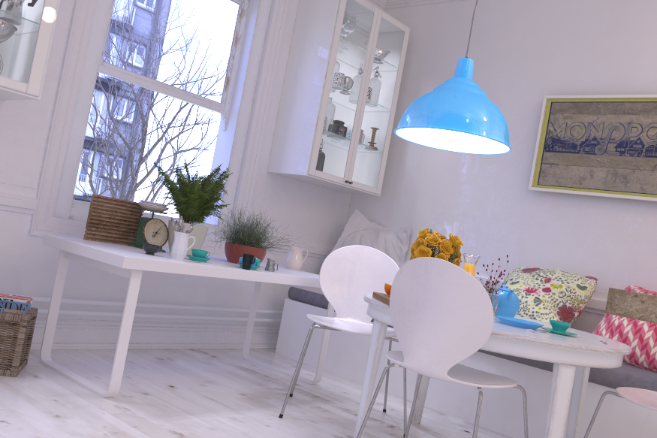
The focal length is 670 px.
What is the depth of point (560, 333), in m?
2.74
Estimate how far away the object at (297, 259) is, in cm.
414.1
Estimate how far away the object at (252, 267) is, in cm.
344.9
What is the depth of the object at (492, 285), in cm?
292.8
